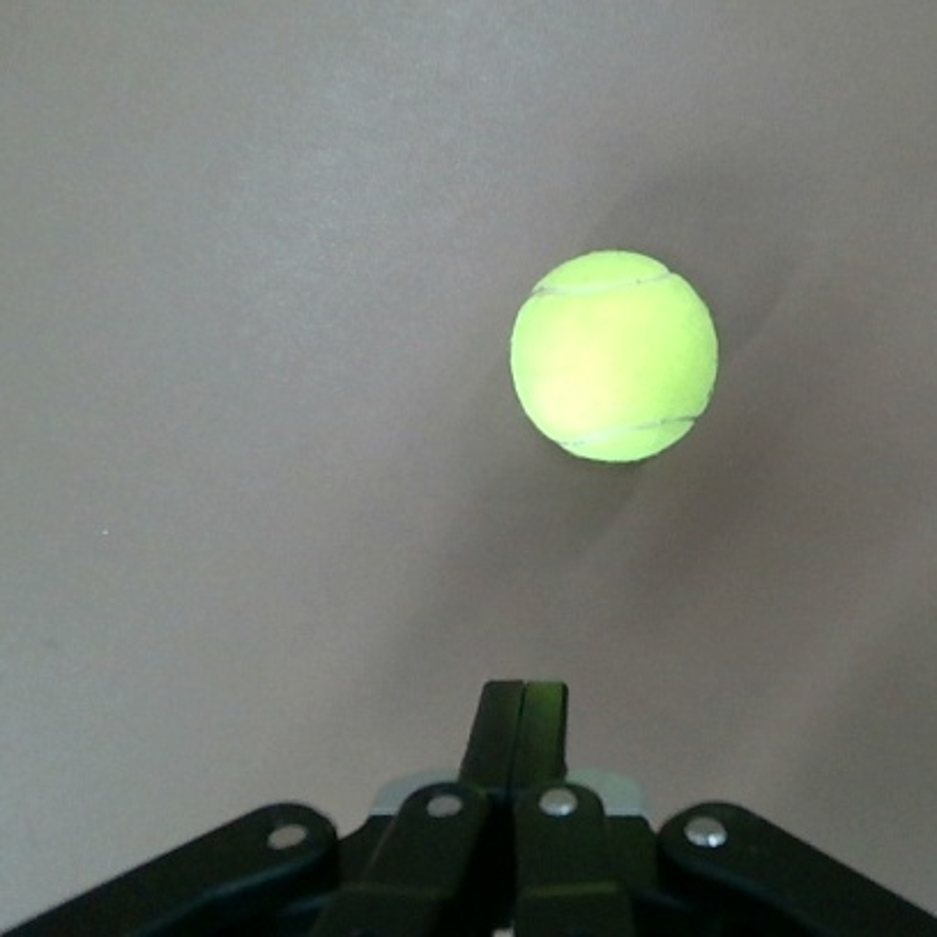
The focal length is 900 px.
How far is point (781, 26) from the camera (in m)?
0.301
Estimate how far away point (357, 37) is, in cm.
29.3
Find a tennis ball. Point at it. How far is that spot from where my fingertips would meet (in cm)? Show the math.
Where the fingertips would meet: pixel (522, 731), depth ~ 16.4 cm
Tennis ball: pixel (613, 348), depth ~ 26.4 cm
Ahead = object depth - fingertip depth = 26.4 - 16.4 = 10.0 cm
Right of the fingertips ~ 2.1 cm
Down from the fingertips ~ -7.6 cm
Straight-line distance = sqrt(ahead**2 + right**2 + down**2) = sqrt(10.0**2 + 2.1**2 + (-7.6)**2) = 12.7 cm
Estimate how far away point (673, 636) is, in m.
0.330
